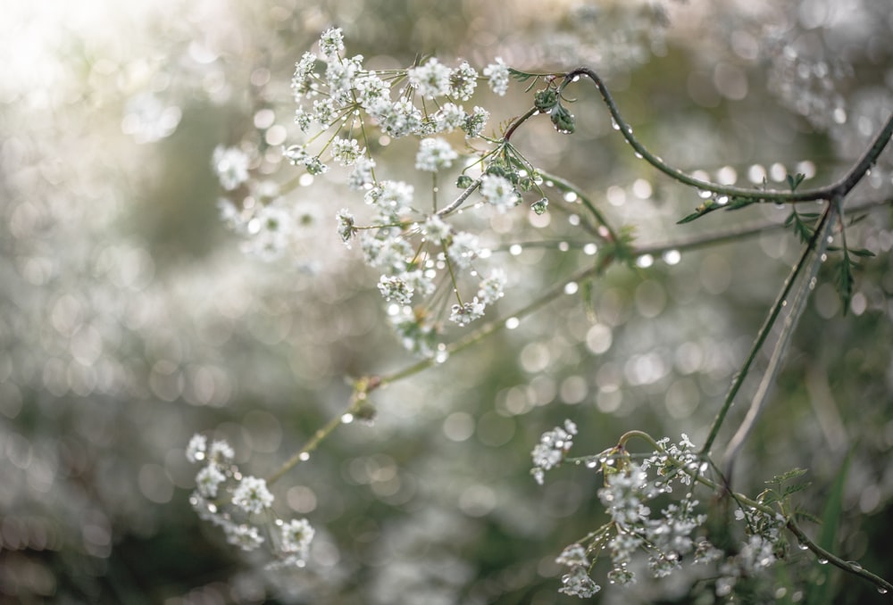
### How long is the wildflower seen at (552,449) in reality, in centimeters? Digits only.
1.4

